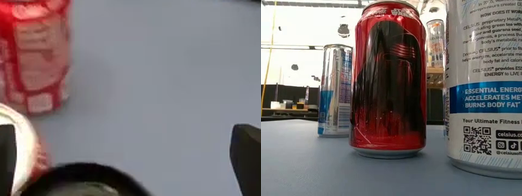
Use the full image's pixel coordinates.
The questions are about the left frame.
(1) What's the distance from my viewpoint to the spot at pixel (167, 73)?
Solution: 377 mm.
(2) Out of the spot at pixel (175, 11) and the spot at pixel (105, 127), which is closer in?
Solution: The spot at pixel (105, 127).
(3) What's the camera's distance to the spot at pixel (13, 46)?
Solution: 253 mm.
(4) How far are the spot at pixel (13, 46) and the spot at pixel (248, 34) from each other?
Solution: 256 mm.
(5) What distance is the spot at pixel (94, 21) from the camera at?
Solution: 419 mm.
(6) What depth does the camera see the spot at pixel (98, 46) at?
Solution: 395 mm.
